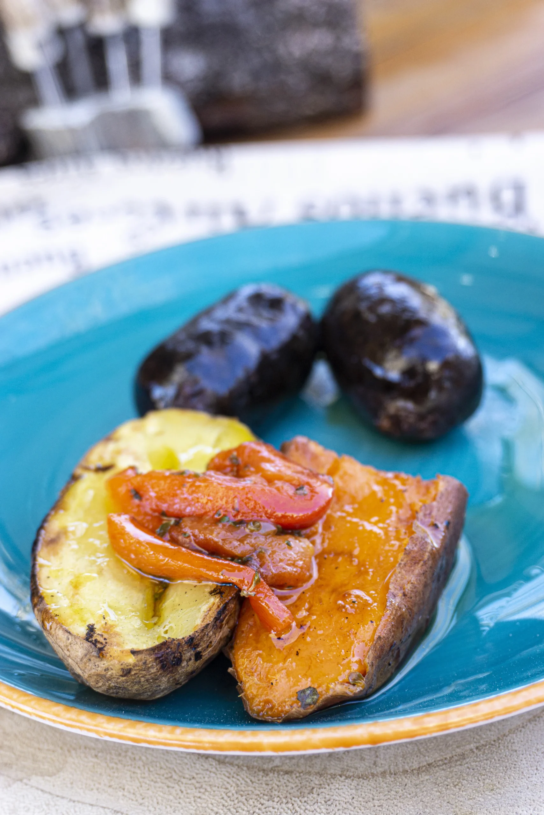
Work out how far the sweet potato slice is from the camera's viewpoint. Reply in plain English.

From the look of it, the sweet potato slice is 11.3 in from the camera.

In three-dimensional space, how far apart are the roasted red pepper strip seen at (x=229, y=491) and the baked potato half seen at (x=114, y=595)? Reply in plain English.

The real-world distance between the roasted red pepper strip seen at (x=229, y=491) and the baked potato half seen at (x=114, y=595) is approximately 1.6 in.

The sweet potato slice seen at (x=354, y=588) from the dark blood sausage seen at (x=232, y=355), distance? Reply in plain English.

In the real scene, the sweet potato slice seen at (x=354, y=588) and the dark blood sausage seen at (x=232, y=355) are separated by 4.6 in, point to point.

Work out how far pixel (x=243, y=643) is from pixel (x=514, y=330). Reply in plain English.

The vector from pixel (x=243, y=643) to pixel (x=514, y=330) has a length of 7.3 in.

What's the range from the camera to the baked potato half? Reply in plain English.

The baked potato half appears at a camera distance of 11.3 in.

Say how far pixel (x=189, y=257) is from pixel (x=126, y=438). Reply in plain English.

The estimated distance from pixel (x=126, y=438) to pixel (x=189, y=257) is 5.9 in.

